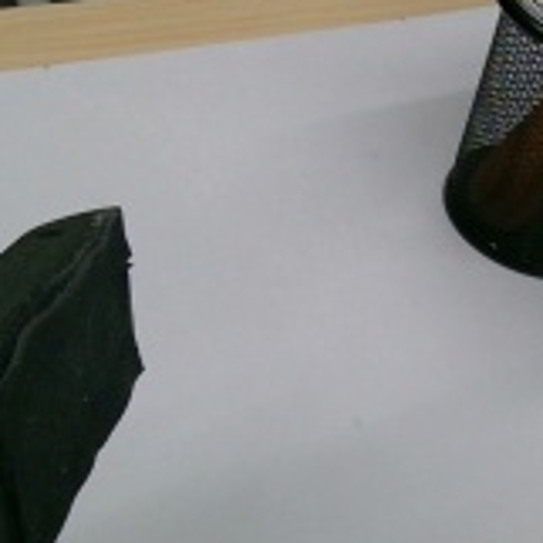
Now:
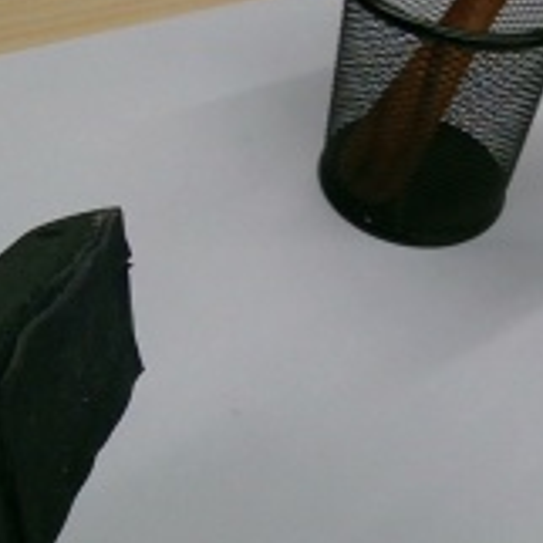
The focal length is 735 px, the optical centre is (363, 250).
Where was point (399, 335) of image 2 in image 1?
[520, 366]
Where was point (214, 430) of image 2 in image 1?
[331, 439]
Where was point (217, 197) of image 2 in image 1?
[341, 209]
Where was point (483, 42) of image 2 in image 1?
out of view
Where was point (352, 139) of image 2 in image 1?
[486, 163]
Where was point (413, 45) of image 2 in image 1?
out of view
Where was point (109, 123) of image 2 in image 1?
[239, 127]
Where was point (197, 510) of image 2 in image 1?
[312, 519]
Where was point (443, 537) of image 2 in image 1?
out of view
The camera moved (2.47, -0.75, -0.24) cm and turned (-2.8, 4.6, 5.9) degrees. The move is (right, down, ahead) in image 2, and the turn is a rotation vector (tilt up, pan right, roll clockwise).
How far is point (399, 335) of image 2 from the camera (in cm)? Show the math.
In image 1: (520, 366)
Lens distortion: small
Corrected for the turn = (520, 366) rotated by (2.8, -4.6, -5.9) degrees = (468, 315)
Parallax in x = 468 - 399 = 69 px
Pixels from centre = 468 - 363 = 105 px
Depth = (focal length * move right - pixels from centre * move ahead) / parallax = (735 * 2.47 - 105 * (-0.24)) / 69 = (1815.45 - (-25.2)) / 69 = 1840.65 / 69 = 26.7 cm
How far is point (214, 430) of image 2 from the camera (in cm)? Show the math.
In image 1: (331, 439)
Lens distortion: small
Corrected for the turn = (331, 439) rotated by (2.8, -4.6, -5.9) degrees = (290, 407)
Parallax in x = 290 - 214 = 76 px
Pixels from centre = 290 - 363 = -73 px
Depth = (focal length * move right - pixels from centre * move ahead) / parallax = (735 * 2.47 - (-73) * (-0.24)) / 76 = (1815.45 - 17.52) / 76 = 1797.93 / 76 = 23.7 cm
